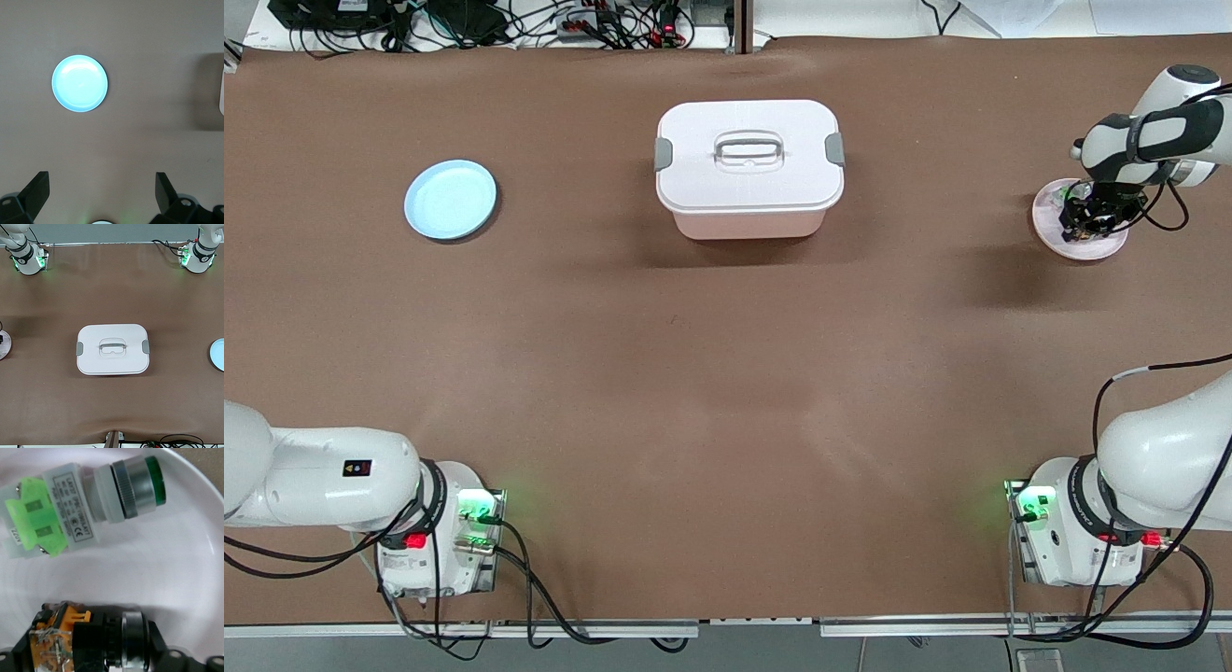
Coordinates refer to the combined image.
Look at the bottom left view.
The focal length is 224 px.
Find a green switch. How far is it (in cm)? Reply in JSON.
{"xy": [73, 510], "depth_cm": 9.7}
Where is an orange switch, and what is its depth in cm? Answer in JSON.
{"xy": [87, 645], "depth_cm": 12.0}
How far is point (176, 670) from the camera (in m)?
0.096
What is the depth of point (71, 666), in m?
0.124
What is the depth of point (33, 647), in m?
0.124
